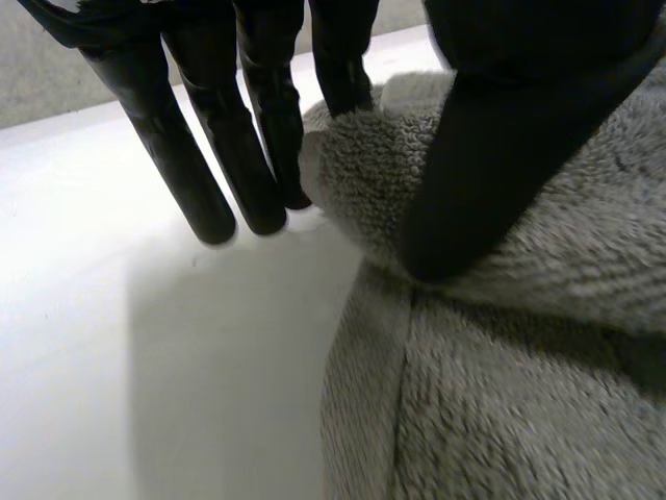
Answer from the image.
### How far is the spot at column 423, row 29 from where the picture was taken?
27.2 in

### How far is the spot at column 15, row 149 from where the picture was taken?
16.4 in

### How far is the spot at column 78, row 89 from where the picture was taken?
21.7 in

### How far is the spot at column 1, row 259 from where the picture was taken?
10.4 in

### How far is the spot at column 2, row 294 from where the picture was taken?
9.5 in

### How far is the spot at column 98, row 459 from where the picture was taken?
6.7 in

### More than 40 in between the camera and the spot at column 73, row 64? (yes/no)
no

